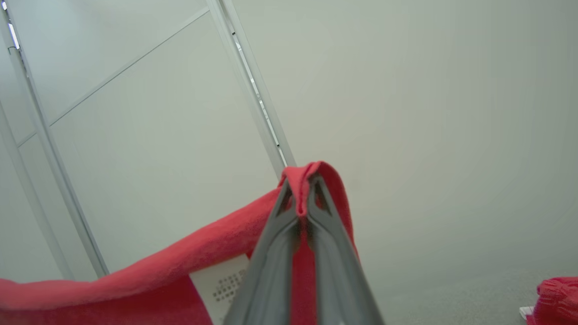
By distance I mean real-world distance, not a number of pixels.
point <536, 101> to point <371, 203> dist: 48.6 centimetres
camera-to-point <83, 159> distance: 101.5 centimetres
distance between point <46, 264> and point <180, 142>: 81.7 centimetres
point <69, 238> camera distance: 110.3 centimetres
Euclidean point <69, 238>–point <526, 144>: 171.6 centimetres
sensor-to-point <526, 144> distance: 59.4 centimetres
